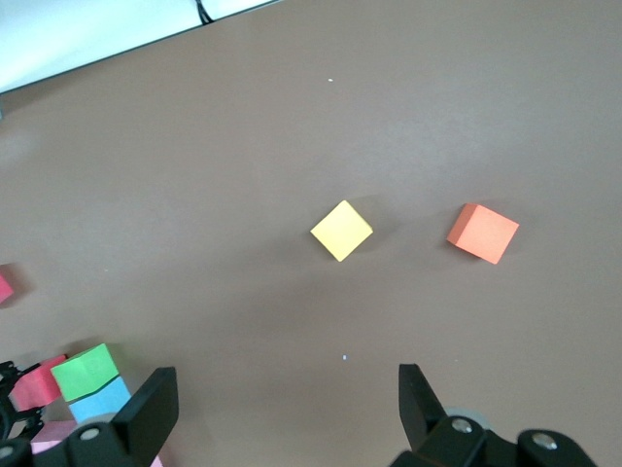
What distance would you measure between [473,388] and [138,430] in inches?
23.15

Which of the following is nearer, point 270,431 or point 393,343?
point 393,343

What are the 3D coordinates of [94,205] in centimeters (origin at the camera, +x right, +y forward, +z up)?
(-37.0, 63.1, 4.9)

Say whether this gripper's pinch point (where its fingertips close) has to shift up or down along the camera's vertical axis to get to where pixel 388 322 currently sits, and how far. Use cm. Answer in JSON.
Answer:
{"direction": "down", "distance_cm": 7.7}

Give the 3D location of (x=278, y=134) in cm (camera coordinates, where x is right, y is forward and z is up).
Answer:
(-5.4, 57.7, 15.4)

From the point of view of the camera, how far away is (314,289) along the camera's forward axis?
1.964ft

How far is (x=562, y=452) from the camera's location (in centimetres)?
9.0

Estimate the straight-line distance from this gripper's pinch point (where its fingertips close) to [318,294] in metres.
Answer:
0.437

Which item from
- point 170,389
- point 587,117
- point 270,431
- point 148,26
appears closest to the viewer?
point 170,389

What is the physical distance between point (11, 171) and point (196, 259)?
1.195 ft

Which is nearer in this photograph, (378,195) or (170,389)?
(170,389)

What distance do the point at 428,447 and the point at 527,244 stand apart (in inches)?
21.17

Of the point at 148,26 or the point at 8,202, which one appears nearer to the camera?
the point at 148,26

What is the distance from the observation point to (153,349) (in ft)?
2.128

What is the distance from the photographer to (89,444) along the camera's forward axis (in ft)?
0.325

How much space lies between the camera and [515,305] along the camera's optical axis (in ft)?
1.844

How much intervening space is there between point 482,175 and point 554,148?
10.3cm

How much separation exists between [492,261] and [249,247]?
35.9 cm

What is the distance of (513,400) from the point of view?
579 millimetres

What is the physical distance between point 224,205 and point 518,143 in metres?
0.448

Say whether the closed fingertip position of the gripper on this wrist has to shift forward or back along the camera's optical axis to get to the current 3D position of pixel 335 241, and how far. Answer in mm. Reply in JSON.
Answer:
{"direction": "forward", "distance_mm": 362}

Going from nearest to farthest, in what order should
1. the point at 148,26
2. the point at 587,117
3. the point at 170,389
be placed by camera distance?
the point at 170,389, the point at 587,117, the point at 148,26

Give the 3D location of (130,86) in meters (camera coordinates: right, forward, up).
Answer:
(-0.294, 0.599, 0.239)

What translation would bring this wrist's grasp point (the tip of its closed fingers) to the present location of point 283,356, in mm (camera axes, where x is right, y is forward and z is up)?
(-39, 455, -140)

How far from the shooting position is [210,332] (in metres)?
0.630

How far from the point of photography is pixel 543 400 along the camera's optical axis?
573 millimetres

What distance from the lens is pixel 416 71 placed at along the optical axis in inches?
21.27
